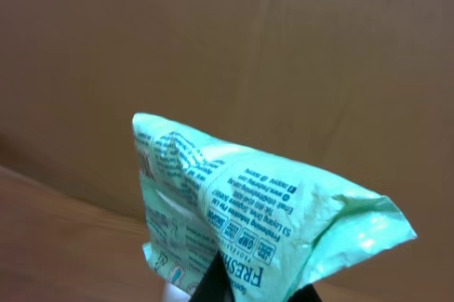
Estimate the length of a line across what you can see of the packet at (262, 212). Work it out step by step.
Real size ≈ 4.0 cm
Endpoints: (234, 300), (281, 157)
Apparent size = √((281 − 234)² + (300 − 157)²) = 151 px
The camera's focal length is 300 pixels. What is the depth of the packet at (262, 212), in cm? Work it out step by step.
Distance from the camera = focal length × real size ÷ apparent size = 300 × 4.0 ÷ 151 = 7.9 cm
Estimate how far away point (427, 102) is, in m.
0.387
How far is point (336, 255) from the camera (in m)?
0.073
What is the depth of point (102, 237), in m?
0.570
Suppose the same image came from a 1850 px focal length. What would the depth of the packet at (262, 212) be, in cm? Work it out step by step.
Distance from the camera = focal length × real size ÷ apparent size = 1850 × 4.0 ÷ 151 = 49.0 cm
